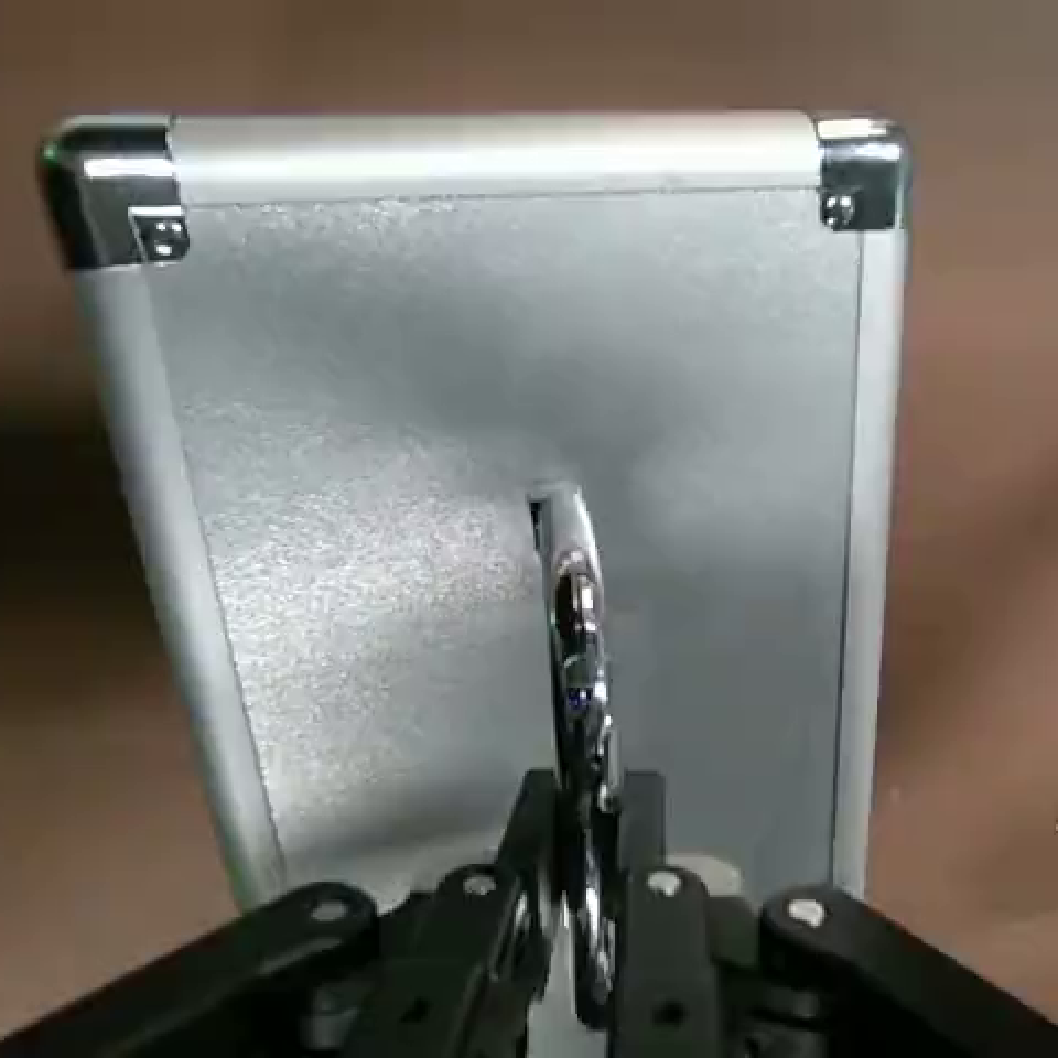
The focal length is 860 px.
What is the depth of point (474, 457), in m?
0.161
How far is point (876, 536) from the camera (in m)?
0.188
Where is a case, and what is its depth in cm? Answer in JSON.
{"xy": [366, 325], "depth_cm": 15.1}
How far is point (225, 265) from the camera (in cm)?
14.3
